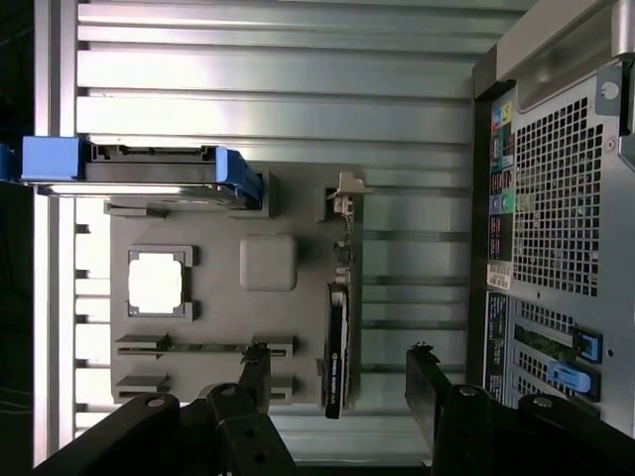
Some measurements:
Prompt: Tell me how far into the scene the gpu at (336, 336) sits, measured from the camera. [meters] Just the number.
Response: 0.265

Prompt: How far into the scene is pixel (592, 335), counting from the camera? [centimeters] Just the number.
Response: 20.5

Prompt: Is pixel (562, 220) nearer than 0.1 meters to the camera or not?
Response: No.

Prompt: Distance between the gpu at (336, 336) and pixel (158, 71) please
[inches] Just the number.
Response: 10.7

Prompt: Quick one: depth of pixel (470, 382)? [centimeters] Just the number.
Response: 33.4

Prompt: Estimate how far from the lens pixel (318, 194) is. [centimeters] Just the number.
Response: 30.0

